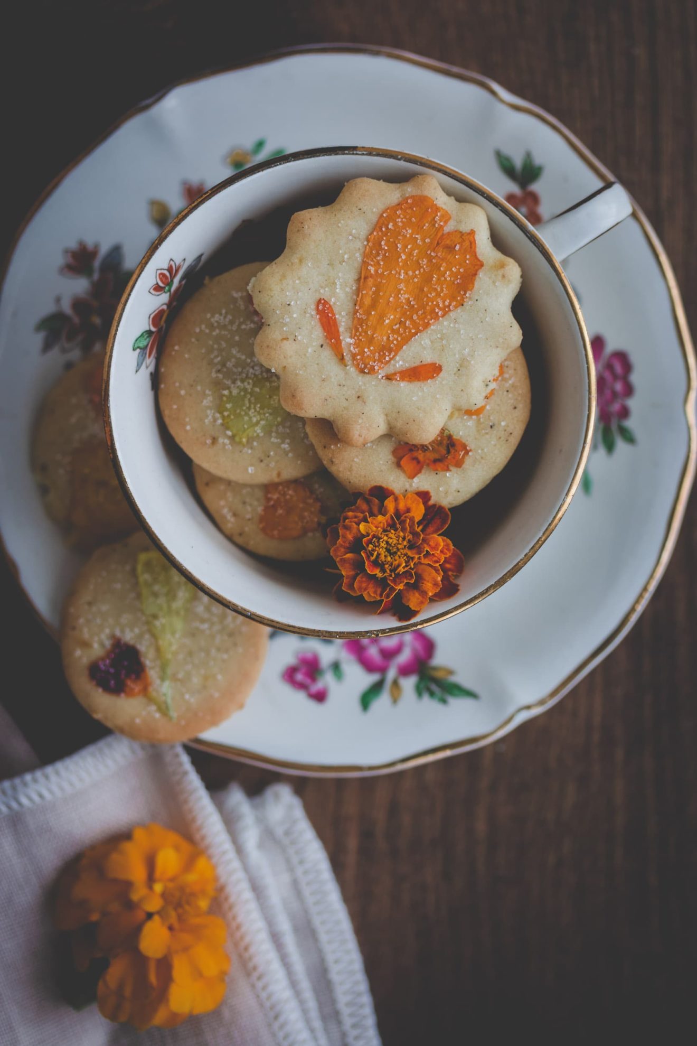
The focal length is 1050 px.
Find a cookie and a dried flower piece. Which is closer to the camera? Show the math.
Cookie: pixel (388, 311), depth ≈ 19.0 cm
Dried flower piece: pixel (163, 610), depth ≈ 24.9 cm
Comparison: 19.0 < 24.9
Closer: cookie
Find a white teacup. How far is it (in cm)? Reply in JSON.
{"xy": [506, 511], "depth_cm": 21.2}
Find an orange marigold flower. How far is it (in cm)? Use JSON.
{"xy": [146, 927], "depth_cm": 24.1}
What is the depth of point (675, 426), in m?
0.247
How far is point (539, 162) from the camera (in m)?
0.240
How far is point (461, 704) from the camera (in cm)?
25.2
